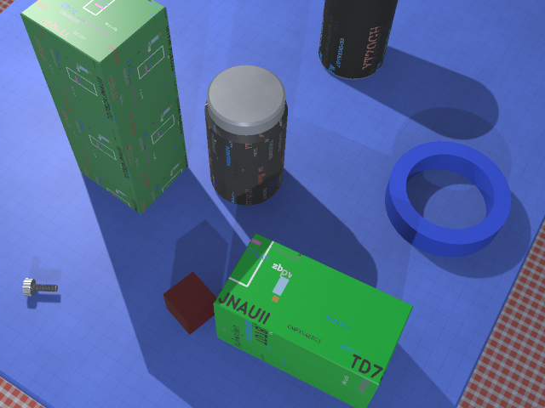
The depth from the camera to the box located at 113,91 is 468 mm.
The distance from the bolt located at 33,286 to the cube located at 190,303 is 132 mm.
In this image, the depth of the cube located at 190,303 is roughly 533 mm.
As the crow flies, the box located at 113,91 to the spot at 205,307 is 178 mm.
